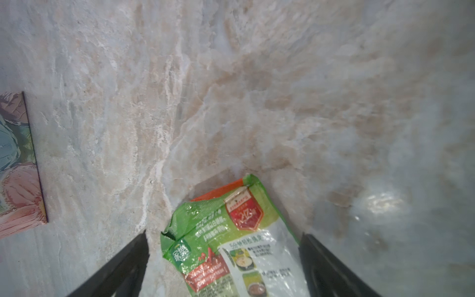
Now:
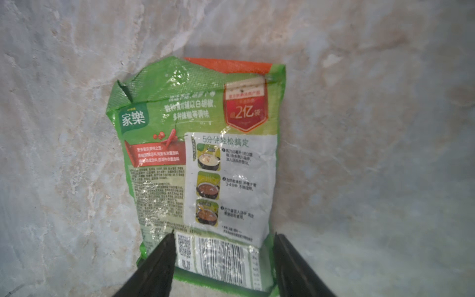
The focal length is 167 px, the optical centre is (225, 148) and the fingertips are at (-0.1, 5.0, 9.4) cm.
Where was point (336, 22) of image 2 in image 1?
[243, 153]
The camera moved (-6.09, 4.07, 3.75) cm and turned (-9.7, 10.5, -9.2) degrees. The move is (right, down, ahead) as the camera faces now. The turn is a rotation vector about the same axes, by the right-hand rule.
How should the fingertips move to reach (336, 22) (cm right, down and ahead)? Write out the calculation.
Match in image 1: (243, 153)
Lens distortion: small
Corrected for the turn = (243, 153) rotated by (9.7, -10.5, 9.2) degrees = (214, 125)
Shift in x = 214 - 336 = -122 px
Pixels from centre = 214 - 225 = -11 px
Depth = (focal length * move right - pixels from centre * move ahead) / shift = (167 * (-6.09) - (-11) * 3.75) / (-122) = (-1017.03 - (-41.25)) / (-122) = -975.78 / (-122) = 8.0 cm
Right of the camera ~ 5.4 cm
Down from the camera ~ -5.7 cm
From the fingertips = (right, down, depth) - fingertips = (5.4, -5.7, 8.0) - (-0.1, 5.0, 9.4) = (5.5, -10.7, -1.4) cm
Would closing now pinch that exact spot? no
